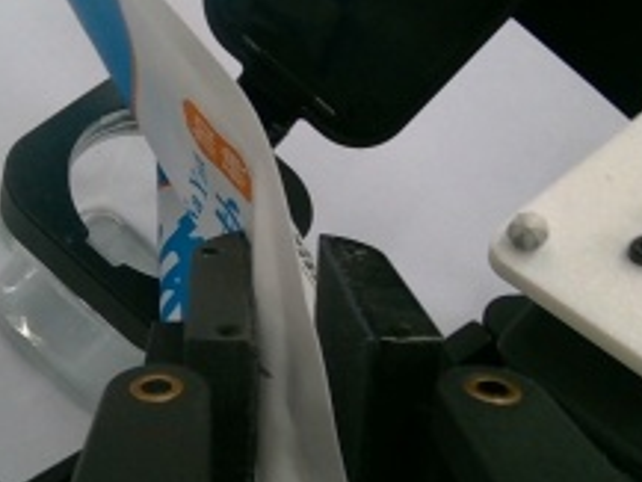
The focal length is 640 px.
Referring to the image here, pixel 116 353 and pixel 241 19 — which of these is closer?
pixel 116 353

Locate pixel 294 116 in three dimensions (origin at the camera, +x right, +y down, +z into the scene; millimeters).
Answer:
(-9, -38, 202)

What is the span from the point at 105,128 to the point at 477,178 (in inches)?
10.43

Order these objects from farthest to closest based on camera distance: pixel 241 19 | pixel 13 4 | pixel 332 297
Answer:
1. pixel 13 4
2. pixel 241 19
3. pixel 332 297

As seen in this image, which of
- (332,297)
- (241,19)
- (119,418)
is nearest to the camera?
(119,418)

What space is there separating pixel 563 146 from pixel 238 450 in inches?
16.80

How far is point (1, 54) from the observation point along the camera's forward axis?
0.265m

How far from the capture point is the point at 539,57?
0.511m

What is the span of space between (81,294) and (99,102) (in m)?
0.056

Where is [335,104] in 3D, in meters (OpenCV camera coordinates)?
(0.003, -0.040, 0.195)

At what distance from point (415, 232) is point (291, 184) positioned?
0.516ft

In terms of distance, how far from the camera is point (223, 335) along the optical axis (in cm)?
8.0

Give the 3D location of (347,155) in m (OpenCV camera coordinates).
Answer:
(0.012, -0.045, 0.347)

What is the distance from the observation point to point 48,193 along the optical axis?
152 mm

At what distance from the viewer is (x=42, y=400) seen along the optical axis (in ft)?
0.663

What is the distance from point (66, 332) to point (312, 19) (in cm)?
11.4

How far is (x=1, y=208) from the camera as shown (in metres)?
0.153

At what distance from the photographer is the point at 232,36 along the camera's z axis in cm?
19.5

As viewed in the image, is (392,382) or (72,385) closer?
(392,382)

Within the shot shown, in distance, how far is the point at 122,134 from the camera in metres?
0.184

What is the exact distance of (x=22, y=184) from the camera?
5.90 inches

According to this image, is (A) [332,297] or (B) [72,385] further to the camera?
(B) [72,385]

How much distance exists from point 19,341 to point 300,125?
0.191 m
